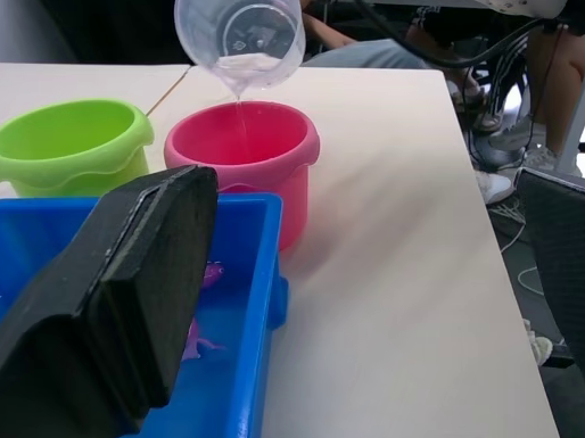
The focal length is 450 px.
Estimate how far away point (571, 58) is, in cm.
117.4
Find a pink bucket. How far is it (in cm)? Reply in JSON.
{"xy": [258, 165], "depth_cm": 29.6}
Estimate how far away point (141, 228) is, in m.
0.065
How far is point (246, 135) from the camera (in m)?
0.384
